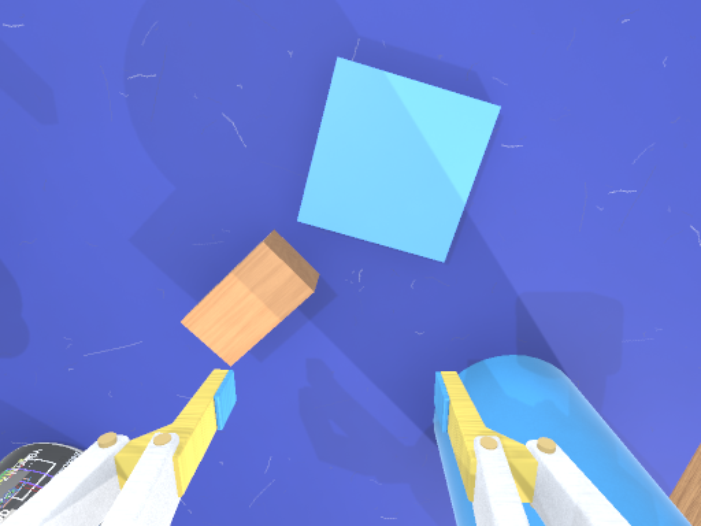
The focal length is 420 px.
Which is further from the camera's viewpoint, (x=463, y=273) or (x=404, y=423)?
(x=404, y=423)

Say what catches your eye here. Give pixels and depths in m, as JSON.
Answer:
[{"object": "tile", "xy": [394, 159], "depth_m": 0.185}, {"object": "block", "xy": [252, 299], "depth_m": 0.191}]

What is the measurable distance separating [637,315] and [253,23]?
230mm

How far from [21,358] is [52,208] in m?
0.090

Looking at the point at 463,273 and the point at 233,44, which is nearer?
the point at 233,44

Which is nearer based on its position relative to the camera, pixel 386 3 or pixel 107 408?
pixel 386 3

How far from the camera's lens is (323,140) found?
0.184 m

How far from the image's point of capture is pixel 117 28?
0.182 m

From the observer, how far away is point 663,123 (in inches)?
7.36

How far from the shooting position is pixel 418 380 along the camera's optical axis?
22.9 cm

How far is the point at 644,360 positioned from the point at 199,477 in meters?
0.259

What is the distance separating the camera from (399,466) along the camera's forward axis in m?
0.246

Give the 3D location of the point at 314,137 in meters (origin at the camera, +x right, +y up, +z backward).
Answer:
(-0.017, 0.057, -0.193)

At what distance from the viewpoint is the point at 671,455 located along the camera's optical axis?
239 millimetres

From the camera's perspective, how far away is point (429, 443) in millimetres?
241

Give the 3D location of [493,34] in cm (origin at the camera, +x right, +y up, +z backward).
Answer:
(6.1, 9.7, -17.8)

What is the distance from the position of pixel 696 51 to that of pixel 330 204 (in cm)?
16.8

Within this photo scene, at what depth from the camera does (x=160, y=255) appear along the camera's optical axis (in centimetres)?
21.2
